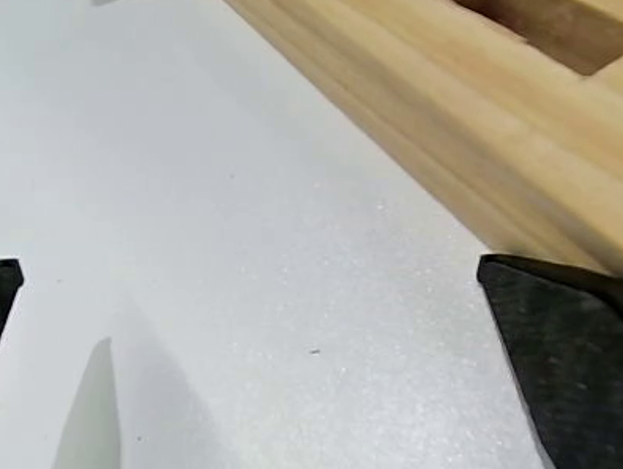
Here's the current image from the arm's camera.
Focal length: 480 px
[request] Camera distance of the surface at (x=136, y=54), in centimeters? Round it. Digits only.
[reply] 19
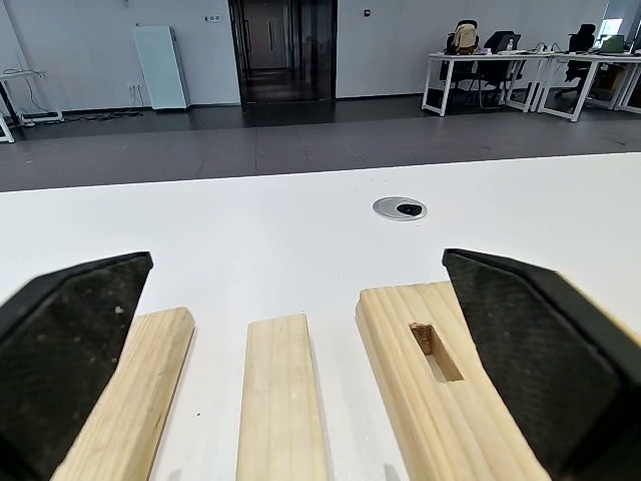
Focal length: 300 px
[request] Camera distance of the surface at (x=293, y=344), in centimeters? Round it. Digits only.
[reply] 18
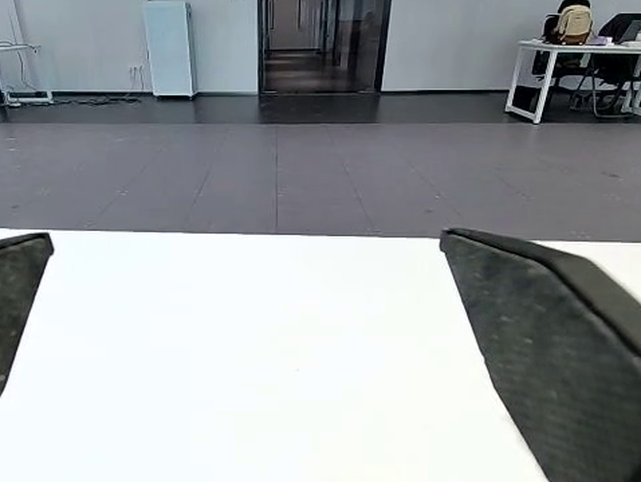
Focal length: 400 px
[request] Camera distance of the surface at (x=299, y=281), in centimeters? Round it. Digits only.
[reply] 38
